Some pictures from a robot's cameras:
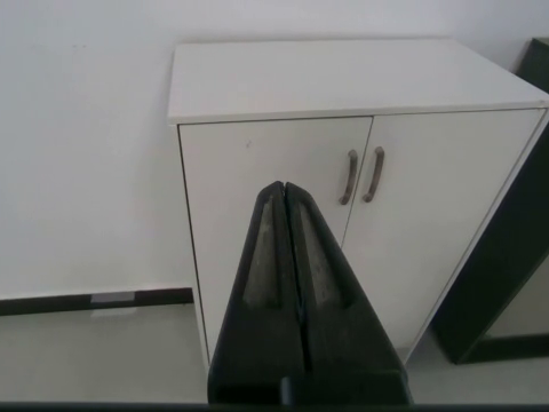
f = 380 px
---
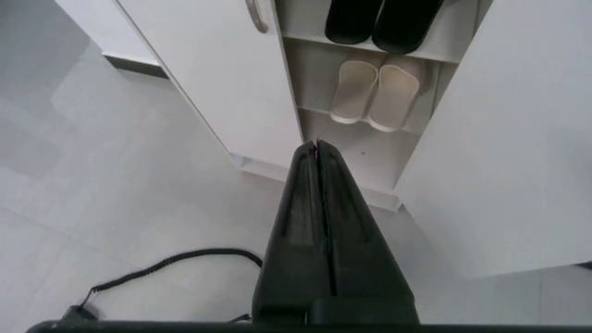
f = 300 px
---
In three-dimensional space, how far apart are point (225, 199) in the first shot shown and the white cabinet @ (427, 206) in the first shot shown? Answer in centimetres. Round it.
31 centimeters
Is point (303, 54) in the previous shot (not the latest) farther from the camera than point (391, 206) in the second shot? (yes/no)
no
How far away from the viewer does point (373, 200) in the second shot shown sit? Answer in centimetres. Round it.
91 centimeters
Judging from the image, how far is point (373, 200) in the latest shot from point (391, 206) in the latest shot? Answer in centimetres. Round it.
6 centimeters
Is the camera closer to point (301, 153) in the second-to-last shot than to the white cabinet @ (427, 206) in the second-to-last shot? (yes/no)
yes
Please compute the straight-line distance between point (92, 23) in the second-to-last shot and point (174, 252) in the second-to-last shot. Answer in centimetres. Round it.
53 centimeters
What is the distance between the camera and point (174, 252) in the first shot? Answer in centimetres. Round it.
92 centimeters
